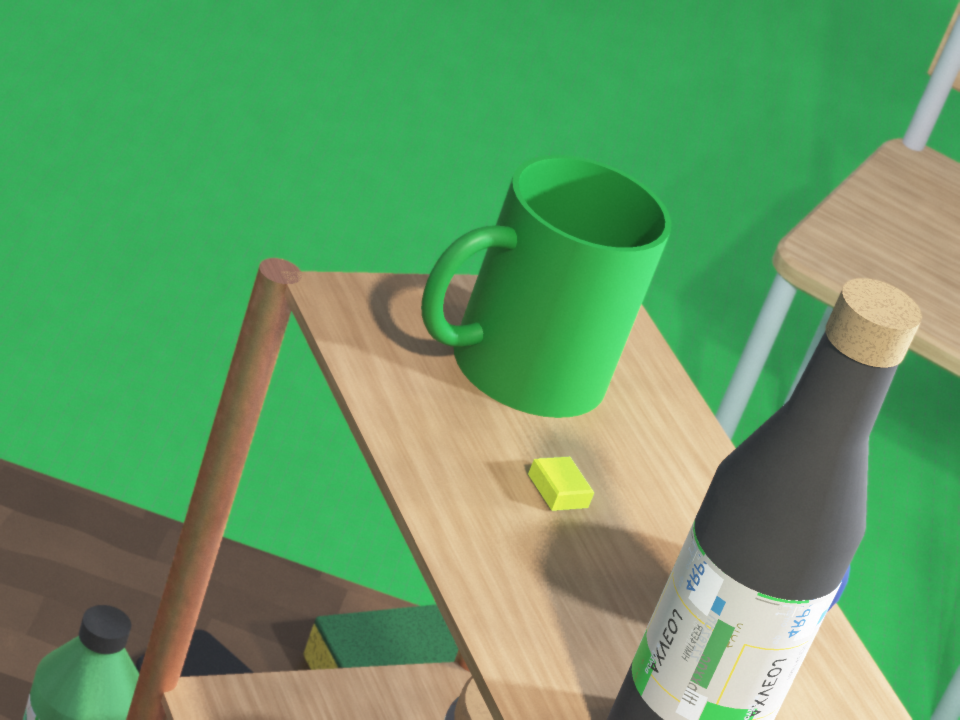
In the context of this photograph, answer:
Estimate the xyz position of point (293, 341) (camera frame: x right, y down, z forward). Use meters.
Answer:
(-0.236, -0.023, 3.286)

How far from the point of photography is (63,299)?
3215 mm

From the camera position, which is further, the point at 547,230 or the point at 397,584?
the point at 397,584

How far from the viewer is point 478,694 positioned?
51.30 inches

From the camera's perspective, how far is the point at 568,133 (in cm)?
392.6

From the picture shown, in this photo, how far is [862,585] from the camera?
126.79 inches

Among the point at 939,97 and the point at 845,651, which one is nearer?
the point at 845,651

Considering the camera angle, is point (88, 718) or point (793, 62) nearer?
point (88, 718)

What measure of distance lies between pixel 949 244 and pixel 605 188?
72.97 inches

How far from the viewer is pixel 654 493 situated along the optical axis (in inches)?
46.83

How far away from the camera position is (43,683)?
5.227 feet

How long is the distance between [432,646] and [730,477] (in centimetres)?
92.4

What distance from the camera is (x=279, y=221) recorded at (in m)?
3.50

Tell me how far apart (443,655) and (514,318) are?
0.71m

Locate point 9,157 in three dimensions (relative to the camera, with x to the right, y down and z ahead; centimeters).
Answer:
(-62.3, -26.8, 343.4)

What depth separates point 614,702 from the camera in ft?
3.41

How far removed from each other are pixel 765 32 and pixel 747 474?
3528 millimetres

